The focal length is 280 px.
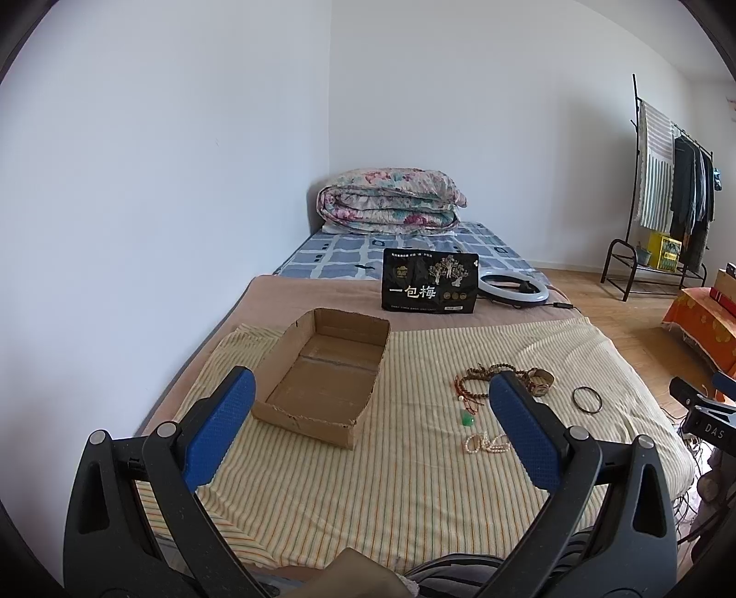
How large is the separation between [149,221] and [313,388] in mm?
410

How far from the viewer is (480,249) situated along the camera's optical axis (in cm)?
124.0

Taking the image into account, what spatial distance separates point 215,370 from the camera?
0.460 m

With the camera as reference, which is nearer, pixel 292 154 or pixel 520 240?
pixel 292 154

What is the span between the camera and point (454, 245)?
1275mm

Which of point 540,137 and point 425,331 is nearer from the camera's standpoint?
point 425,331

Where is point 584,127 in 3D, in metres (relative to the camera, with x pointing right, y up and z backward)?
(1.615, 1.217, -1.388)

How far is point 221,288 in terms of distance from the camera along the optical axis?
643 millimetres

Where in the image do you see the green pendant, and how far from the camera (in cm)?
(468,417), 38.9 cm

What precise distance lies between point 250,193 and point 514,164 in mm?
1703

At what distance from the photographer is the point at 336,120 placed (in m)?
1.597

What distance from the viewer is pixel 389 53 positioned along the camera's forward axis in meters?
1.358

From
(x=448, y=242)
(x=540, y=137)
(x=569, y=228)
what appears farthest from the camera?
(x=569, y=228)

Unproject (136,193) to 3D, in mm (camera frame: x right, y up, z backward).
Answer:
(-381, 158, -327)

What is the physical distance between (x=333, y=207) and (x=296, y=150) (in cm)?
34.7

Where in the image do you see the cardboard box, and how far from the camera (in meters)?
(322, 368), 0.489 meters

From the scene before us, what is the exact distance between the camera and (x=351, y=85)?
1.483 metres

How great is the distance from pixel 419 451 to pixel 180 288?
1.706 ft

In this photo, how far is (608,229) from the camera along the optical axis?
1689 millimetres
